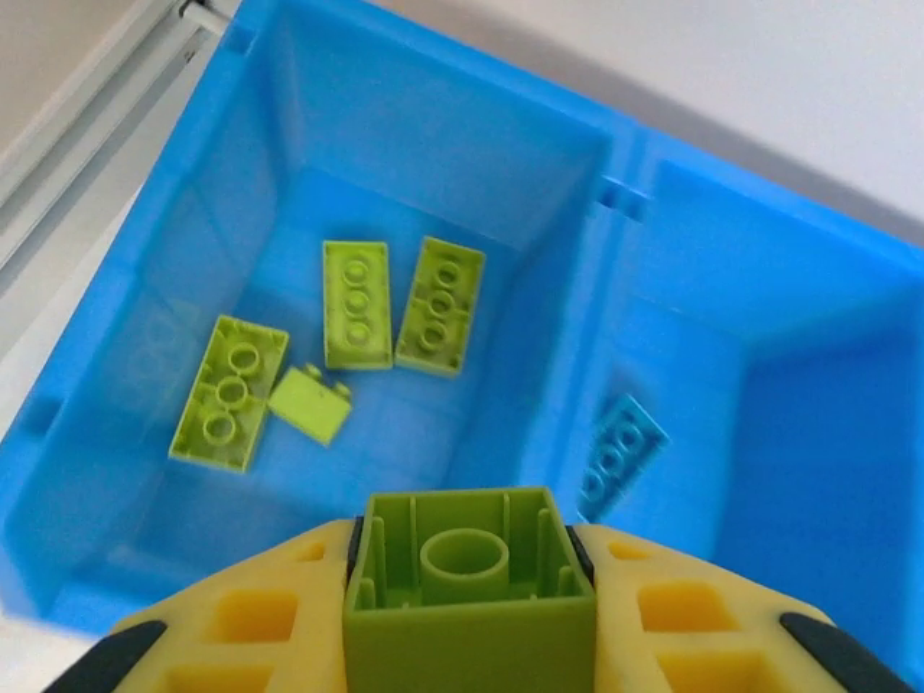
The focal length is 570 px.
Question: If you pan a magnifier downward starting at the photo's top edge, which of the green brick at (357,303) or the lime green lego at (469,592) does it pass over first?
Answer: the green brick

Question: If the photo is trimmed a little at a time from the bottom, which of the lime green lego at (469,592) or the green brick at (357,303) gets cut off first?
Answer: the lime green lego

